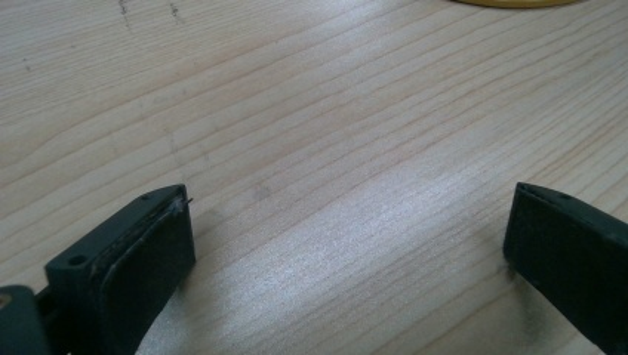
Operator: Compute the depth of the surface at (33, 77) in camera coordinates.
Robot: 17.0cm
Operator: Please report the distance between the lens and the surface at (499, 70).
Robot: 17.4cm
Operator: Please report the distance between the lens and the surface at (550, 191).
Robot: 9.4cm
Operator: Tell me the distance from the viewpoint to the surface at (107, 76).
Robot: 17.0cm
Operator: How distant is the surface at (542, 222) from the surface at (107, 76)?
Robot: 20.4cm
